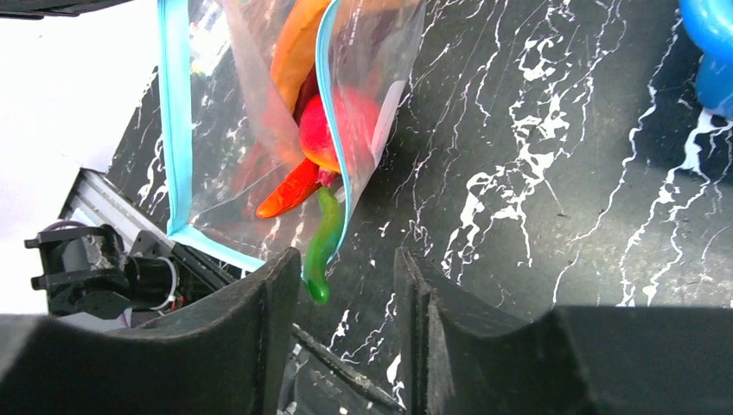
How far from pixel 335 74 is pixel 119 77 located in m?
0.590

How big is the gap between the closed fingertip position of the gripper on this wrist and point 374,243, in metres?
0.219

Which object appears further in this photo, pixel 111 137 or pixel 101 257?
pixel 111 137

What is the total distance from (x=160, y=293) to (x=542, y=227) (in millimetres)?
423

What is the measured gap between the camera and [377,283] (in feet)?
1.174

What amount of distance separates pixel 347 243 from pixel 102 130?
20.33 inches

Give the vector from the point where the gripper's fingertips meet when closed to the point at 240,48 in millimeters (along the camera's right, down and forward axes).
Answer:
(-59, -104, 50)

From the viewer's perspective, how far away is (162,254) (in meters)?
0.500

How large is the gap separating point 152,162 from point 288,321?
0.536m

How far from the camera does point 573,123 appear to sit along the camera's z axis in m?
0.308

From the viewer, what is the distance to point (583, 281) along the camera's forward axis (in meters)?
0.282

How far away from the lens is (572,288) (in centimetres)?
28.4

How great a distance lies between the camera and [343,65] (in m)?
0.201

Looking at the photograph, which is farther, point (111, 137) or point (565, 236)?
point (111, 137)

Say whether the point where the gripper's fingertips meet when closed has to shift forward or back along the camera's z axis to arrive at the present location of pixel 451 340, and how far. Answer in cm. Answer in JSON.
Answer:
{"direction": "back", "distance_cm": 8.7}

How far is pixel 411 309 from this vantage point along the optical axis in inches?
4.20

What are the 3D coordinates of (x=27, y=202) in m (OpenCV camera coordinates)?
(-0.550, -0.014, 0.600)

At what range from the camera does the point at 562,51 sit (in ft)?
1.060

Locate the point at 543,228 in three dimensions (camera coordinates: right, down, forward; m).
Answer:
(0.143, 0.014, 0.302)

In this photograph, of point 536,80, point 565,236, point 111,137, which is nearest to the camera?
point 565,236

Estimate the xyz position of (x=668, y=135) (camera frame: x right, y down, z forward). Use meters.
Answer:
(0.225, -0.057, 0.276)

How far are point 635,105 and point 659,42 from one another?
0.176ft

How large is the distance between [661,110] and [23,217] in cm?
85.1

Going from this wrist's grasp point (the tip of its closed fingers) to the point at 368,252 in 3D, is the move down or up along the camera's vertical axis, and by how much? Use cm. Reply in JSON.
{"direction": "down", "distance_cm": 2.4}

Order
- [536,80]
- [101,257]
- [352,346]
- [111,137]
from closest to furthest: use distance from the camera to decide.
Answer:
1. [536,80]
2. [352,346]
3. [101,257]
4. [111,137]

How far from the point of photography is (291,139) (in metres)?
0.302

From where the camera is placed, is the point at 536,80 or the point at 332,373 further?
the point at 332,373
